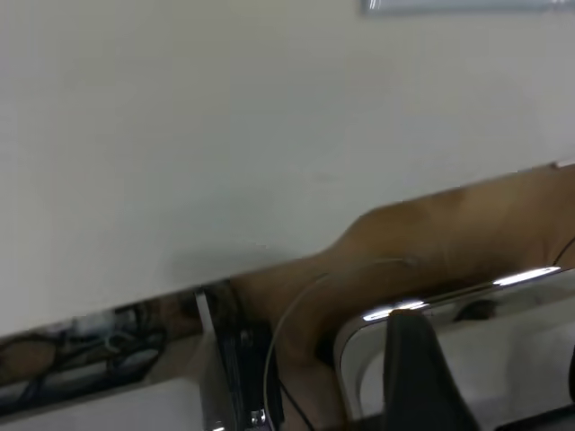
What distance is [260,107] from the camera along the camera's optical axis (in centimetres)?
45.6

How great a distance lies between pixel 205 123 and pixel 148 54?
0.072 metres

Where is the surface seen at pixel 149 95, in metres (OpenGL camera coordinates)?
(-0.117, 0.103, -0.449)

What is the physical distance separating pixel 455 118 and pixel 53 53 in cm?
33.3

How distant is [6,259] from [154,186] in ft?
0.418

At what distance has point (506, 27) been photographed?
1.554ft

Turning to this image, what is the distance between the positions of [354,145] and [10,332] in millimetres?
312

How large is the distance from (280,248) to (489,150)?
0.195 meters

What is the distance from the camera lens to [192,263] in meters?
0.447

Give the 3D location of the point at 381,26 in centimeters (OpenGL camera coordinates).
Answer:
(7.4, 16.4, -46.5)

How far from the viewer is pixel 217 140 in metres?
0.452

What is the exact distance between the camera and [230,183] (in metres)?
0.452

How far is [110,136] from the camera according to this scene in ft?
1.464

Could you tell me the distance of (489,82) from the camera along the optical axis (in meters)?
0.472

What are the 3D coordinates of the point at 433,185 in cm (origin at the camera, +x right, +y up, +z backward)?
(11.8, 3.1, -46.5)

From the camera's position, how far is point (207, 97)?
0.453m

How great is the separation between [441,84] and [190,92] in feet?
0.689

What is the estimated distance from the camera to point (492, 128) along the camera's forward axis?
1.543 feet
